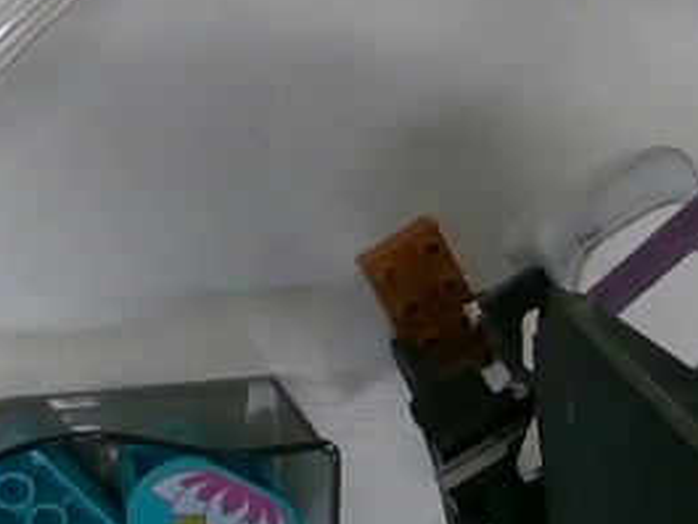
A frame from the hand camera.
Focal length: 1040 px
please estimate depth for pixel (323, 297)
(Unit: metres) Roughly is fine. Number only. 0.38
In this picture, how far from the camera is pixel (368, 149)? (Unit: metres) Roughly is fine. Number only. 0.37
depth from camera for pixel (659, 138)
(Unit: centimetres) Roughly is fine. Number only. 41
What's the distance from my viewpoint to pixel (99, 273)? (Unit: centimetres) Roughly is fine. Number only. 35
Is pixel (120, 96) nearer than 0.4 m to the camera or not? Yes
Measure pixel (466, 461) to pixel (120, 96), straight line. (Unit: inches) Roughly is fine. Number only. 6
